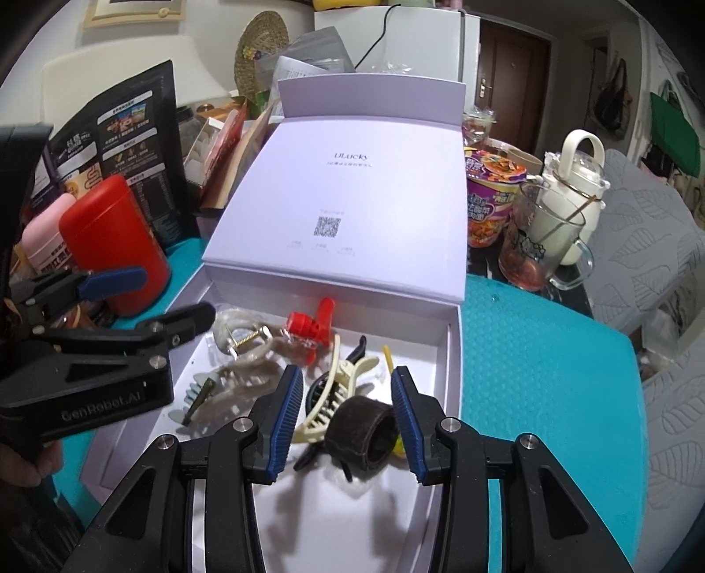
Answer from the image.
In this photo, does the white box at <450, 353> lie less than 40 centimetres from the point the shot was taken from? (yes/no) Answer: Yes.
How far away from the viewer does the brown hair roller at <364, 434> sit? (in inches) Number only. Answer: 5.0
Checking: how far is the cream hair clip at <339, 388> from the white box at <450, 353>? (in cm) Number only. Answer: 8.0
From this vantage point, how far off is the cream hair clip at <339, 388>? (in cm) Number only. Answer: 16.1
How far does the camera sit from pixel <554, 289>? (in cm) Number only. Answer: 27.3
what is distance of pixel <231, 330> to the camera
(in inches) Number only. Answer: 6.9
